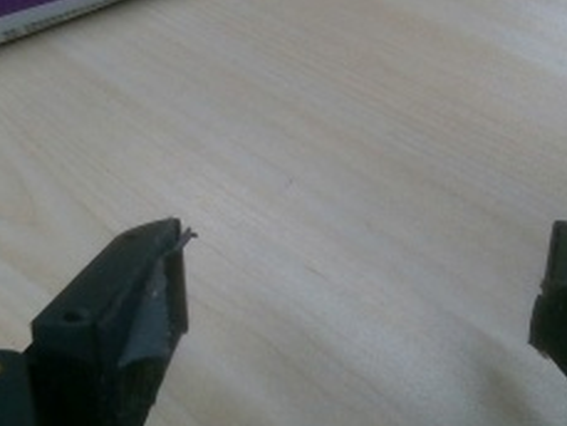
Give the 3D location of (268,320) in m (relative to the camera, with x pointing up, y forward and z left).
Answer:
(-0.026, 0.131, 0.003)

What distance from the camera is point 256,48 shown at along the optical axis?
0.586ft

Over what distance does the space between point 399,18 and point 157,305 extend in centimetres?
13.9

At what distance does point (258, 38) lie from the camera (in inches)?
7.11

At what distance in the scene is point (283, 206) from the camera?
0.481ft

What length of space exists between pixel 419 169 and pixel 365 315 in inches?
1.79

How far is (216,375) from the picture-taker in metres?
0.125

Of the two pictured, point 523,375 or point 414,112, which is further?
point 414,112

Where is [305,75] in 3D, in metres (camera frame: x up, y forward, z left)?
(0.043, 0.170, -0.007)

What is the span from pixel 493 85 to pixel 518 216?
4.6cm

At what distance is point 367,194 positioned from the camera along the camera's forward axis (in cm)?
14.6

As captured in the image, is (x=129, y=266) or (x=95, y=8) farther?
(x=95, y=8)

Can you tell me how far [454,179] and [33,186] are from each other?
11.9 centimetres

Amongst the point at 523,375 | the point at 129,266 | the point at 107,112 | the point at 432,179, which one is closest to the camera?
the point at 129,266

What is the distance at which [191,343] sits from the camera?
0.129 m

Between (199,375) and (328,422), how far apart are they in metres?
0.031

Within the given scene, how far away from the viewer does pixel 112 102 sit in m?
0.172

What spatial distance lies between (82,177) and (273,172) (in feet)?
0.182

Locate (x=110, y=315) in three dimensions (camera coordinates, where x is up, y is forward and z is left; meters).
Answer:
(-0.012, 0.066, 0.021)

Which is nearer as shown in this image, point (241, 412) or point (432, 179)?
point (241, 412)

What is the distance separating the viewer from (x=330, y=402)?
0.392 ft

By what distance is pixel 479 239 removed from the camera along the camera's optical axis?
0.446ft

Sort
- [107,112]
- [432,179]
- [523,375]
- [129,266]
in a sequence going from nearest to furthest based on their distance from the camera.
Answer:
[129,266] < [523,375] < [432,179] < [107,112]
